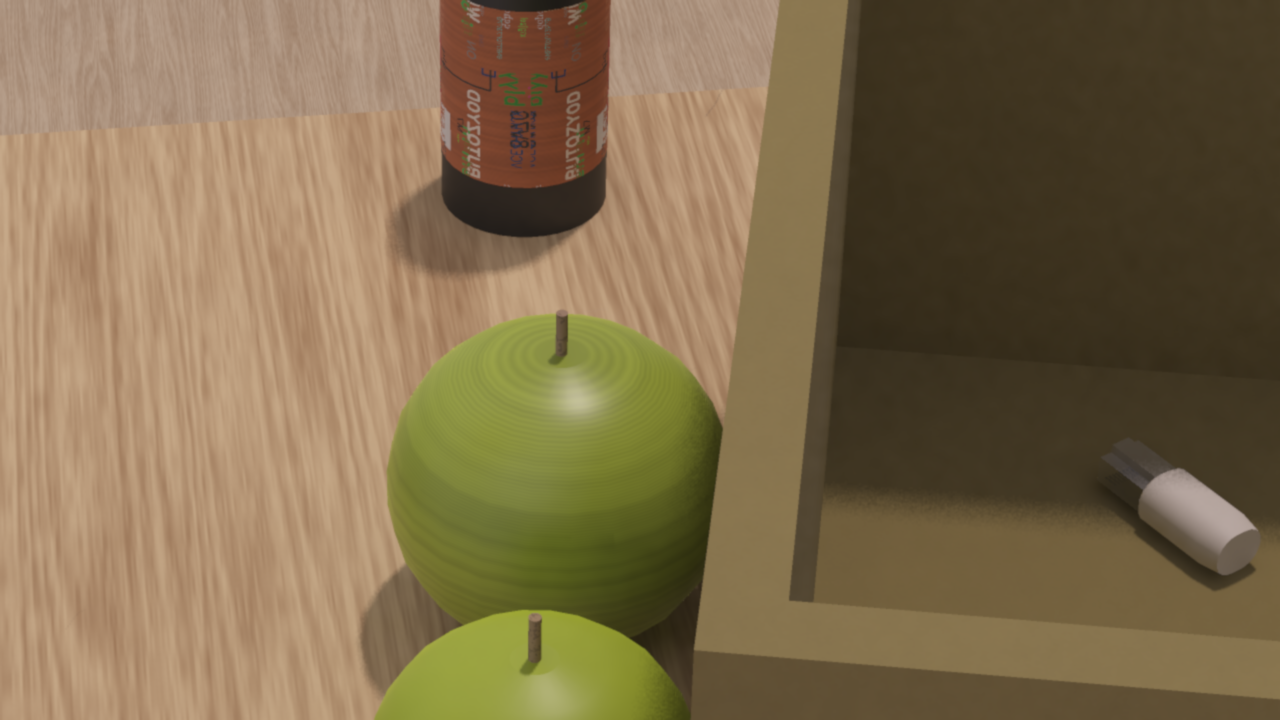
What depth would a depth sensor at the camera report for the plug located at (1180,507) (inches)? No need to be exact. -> Approximately 30 inches
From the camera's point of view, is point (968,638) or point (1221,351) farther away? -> Point (1221,351)
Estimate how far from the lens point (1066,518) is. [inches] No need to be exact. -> Approximately 30 inches
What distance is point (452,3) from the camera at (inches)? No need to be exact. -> Approximately 33 inches
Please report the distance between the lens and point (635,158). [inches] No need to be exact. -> Approximately 35 inches
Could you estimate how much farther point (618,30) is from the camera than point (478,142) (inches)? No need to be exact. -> Approximately 76 inches
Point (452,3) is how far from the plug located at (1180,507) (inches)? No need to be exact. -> Approximately 9 inches
